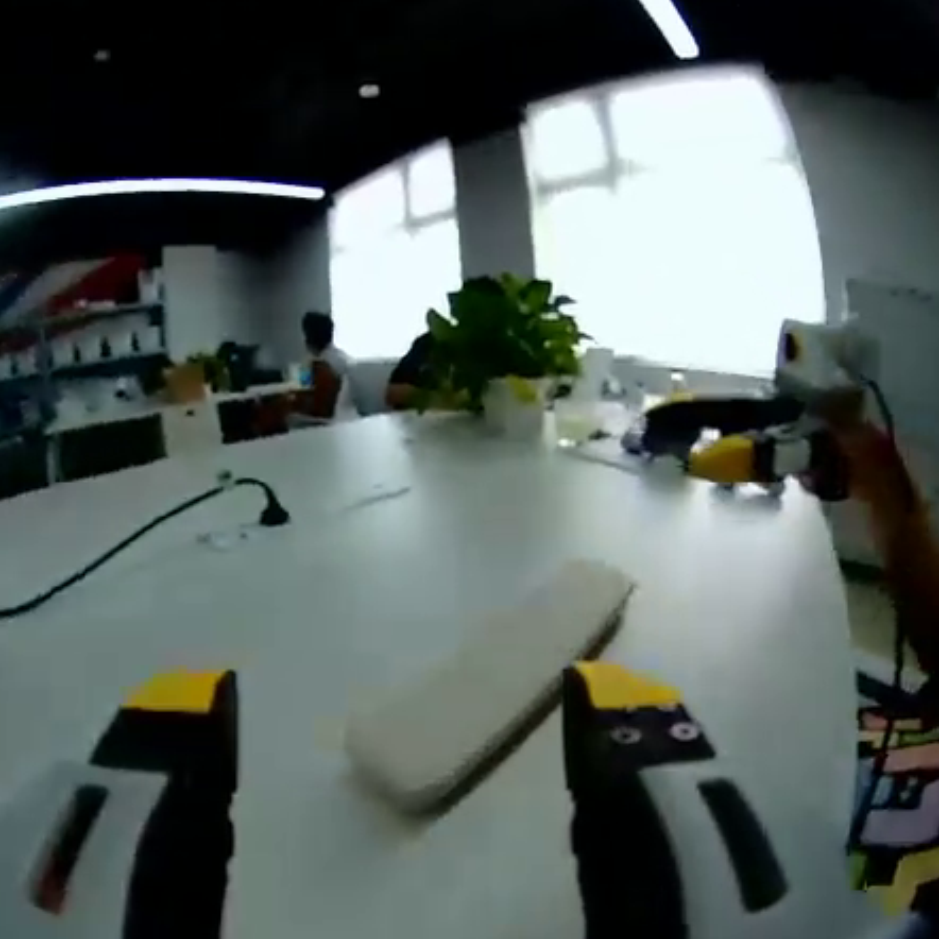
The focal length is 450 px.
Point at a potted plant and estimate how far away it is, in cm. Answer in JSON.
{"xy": [506, 338], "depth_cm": 91.4}
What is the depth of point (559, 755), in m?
0.183
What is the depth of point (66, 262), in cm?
322.2
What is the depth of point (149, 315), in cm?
393.4
